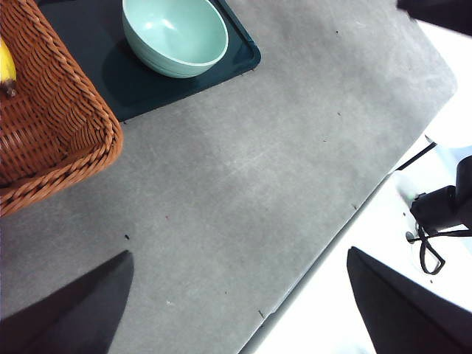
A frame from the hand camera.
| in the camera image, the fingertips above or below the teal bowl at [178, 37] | below |
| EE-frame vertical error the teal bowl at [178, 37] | up by 3.5 inches |
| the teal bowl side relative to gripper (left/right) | left |
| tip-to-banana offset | left by 7.5 inches; up by 2.4 inches; forward by 7.1 inches |
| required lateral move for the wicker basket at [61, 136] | left |
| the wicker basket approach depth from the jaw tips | 7.5 inches |
